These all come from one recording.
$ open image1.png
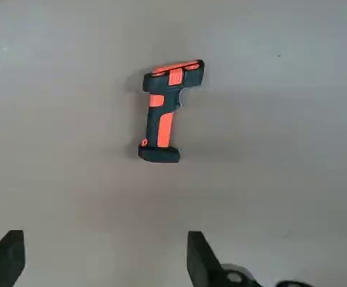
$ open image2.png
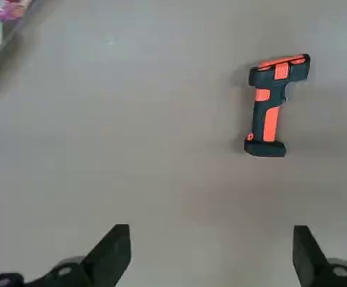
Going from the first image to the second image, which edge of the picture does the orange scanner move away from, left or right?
Left.
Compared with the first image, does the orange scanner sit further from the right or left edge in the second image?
Left.
